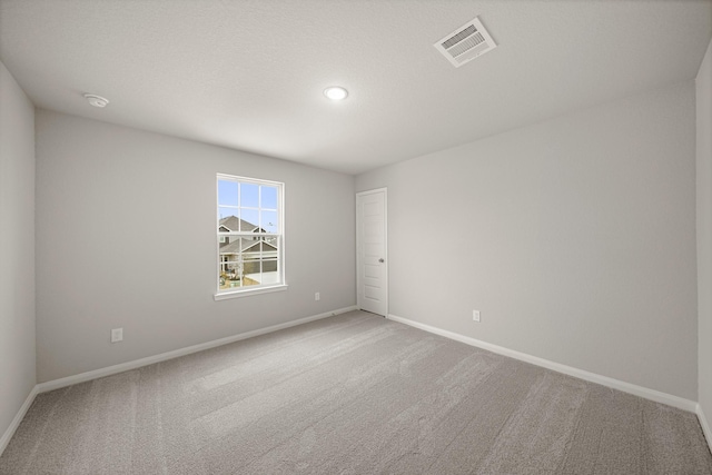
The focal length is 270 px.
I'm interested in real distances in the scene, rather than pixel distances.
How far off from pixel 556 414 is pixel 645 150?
2220 millimetres

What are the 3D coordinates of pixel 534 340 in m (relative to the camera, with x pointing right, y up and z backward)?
(1.86, -1.08, -2.80)

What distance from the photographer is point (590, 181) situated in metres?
2.46

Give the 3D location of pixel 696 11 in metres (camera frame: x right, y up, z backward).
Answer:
(1.79, 1.19, -1.41)

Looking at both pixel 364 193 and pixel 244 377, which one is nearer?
pixel 244 377

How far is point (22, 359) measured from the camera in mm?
2062

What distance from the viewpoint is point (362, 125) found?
9.22 feet

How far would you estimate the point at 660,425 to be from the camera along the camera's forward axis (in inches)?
73.7

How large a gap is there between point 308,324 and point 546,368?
301 centimetres

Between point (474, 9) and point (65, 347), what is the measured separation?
4.07 m

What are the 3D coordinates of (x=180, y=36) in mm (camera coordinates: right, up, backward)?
(-1021, 1173, -1562)

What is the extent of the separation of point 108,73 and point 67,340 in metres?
2.35

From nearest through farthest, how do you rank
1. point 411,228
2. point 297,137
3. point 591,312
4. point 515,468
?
point 515,468
point 591,312
point 297,137
point 411,228

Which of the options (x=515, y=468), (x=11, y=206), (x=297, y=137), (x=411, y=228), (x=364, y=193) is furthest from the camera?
(x=364, y=193)

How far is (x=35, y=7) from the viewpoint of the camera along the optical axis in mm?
1362

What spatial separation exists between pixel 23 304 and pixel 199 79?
2.23 m

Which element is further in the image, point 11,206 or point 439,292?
point 439,292

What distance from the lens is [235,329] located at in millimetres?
3492

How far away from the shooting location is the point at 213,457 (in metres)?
1.63

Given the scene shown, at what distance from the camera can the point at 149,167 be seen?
2893 millimetres

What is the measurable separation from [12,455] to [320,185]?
3896mm

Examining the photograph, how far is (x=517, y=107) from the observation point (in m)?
2.44

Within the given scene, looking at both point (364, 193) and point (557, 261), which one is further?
point (364, 193)
